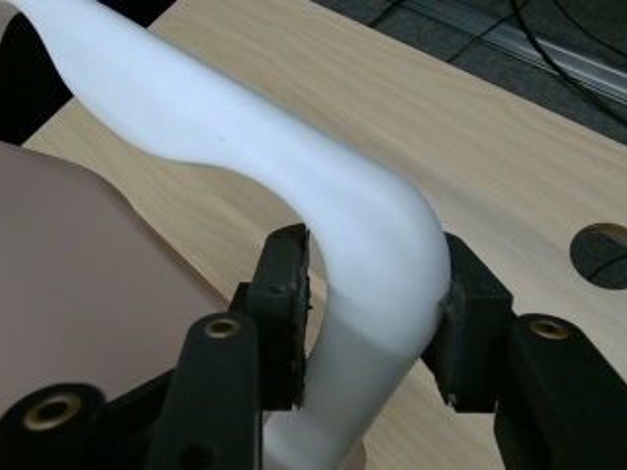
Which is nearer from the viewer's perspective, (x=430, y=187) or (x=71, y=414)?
(x=71, y=414)

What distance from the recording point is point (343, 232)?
0.082 meters

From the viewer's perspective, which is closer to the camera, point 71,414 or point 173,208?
point 71,414

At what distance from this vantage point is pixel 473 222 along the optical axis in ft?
1.066

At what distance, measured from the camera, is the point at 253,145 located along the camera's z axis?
3.39 inches

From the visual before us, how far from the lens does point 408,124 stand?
1.229 feet

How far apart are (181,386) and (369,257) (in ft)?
0.131

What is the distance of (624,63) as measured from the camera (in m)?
1.026

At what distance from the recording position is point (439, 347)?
0.084 metres

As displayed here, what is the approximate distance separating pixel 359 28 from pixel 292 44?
72mm

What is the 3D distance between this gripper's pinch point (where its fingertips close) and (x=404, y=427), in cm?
21.7

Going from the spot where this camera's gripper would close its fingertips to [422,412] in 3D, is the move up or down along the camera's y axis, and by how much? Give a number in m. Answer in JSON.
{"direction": "down", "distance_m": 0.113}

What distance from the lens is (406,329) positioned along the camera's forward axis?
83 mm

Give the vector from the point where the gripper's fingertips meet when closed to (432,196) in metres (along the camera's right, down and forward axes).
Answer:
(0.084, -0.037, 0.230)

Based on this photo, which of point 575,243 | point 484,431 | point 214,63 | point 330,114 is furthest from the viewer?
point 214,63

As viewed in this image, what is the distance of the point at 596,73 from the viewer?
3.392 ft

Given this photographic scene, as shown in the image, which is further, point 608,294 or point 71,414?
point 608,294

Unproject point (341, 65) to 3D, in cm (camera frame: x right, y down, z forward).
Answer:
(2.8, -16.9, 42.3)

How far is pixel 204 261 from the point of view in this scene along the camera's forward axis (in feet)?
1.234

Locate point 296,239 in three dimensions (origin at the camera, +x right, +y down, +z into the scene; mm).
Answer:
(-4, 1, 97)

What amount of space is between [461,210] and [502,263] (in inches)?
2.02

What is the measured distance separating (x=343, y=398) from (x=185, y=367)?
0.041 m

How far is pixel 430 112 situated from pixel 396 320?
1.079 feet

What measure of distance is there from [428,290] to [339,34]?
0.421 meters

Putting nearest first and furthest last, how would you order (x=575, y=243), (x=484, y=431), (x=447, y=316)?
1. (x=447, y=316)
2. (x=484, y=431)
3. (x=575, y=243)

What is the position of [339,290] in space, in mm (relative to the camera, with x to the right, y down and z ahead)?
(5, 11, 85)

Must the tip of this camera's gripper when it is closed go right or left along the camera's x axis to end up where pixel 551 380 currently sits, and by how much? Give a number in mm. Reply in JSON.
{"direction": "right", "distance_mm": 21}
